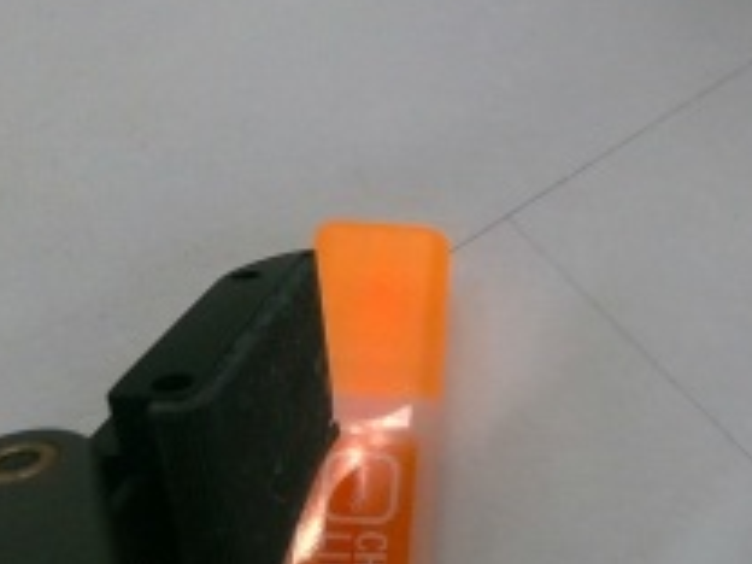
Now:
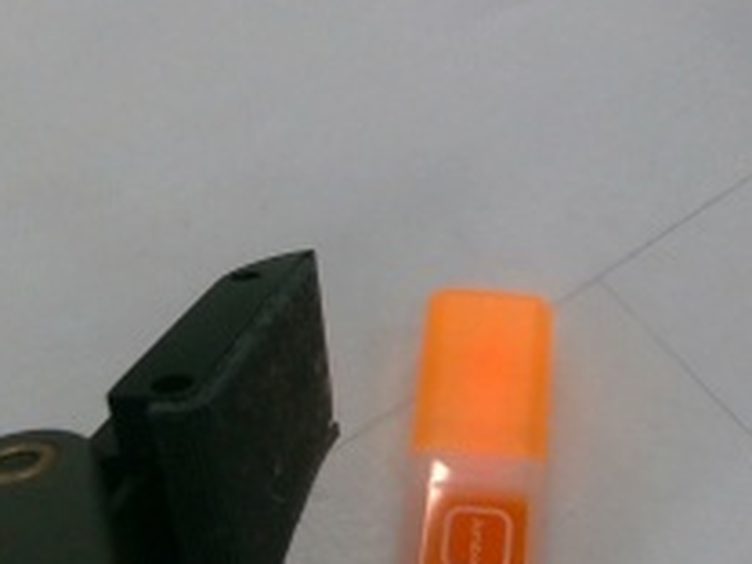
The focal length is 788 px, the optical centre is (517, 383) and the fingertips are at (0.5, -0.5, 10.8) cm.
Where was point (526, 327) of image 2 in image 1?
[420, 261]
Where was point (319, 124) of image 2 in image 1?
[207, 58]
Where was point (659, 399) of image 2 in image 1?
[571, 342]
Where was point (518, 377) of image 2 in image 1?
[411, 314]
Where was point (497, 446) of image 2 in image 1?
[385, 387]
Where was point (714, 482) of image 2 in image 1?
[629, 427]
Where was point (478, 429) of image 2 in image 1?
[364, 369]
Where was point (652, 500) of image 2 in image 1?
[562, 447]
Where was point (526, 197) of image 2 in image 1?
[430, 133]
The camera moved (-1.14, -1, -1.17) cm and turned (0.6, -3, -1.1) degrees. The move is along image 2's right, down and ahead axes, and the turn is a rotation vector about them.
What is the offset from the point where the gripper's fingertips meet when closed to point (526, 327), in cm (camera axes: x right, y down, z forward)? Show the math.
Match in image 1: (420, 261)
Lens distortion: small
With the camera's turn undone = (420, 261) rotated by (-0.6, 3, 1.1) degrees = (464, 269)
Parallax in x = 464 - 526 = -62 px
Pixels from centre = 464 - 517 = -53 px
Depth = (focal length * move right - pixels from centre * move ahead) / parallax = (788 * (-1.14) - (-53) * (-1.17)) / (-62) = (-898.32 - 62.01) / (-62) = -960.33 / (-62) = 15.5 cm
Right of the camera = (x - centre x) * depth / focal length = (526 - 517) * 15.5 / 788 = 0.2 cm
Down from the camera = (y - centre y) * depth / focal length = (327 - 383) * 15.5 / 788 = -1.1 cm
From the fingertips = (right, down, depth) - fingertips = (0.2, -1.1, 15.5) - (0.5, -0.5, 10.8) = (-0.3, -0.6, 4.7) cm
Would the fingertips close on that exact spot? no
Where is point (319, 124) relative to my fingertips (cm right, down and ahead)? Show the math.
Match in image 1: (207, 58)
Lens distortion: small
With the camera's turn undone = (207, 58) rotated by (-0.6, 3, 1.1) degrees = (261, 68)
Parallax in x = 261 - 319 = -58 px
Pixels from centre = 261 - 517 = -256 px
Depth = (focal length * move right - pixels from centre * move ahead) / parallax = (788 * (-1.14) - (-256) * (-1.17)) / (-58) = (-898.32 - 299.52) / (-58) = -1197.84 / (-58) = 20.7 cm
Right of the camera = (x - centre x) * depth / focal length = (319 - 517) * 20.7 / 788 = -5.2 cm
Down from the camera = (y - centre y) * depth / focal length = (124 - 383) * 20.7 / 788 = -6.8 cm
From the fingertips = (right, down, depth) - fingertips = (-5.2, -6.8, 20.7) - (0.5, -0.5, 10.8) = (-5.7, -6.3, 9.9) cm
Would the fingertips close on that exact spot? no
